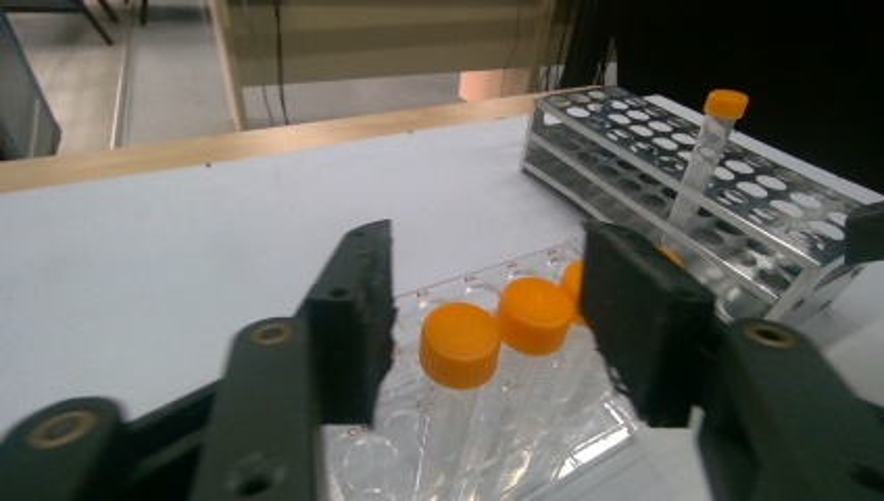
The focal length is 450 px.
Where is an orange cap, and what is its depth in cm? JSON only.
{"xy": [459, 332], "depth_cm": 11.5}
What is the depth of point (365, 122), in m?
0.545
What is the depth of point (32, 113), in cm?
144.6
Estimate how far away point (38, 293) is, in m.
0.269
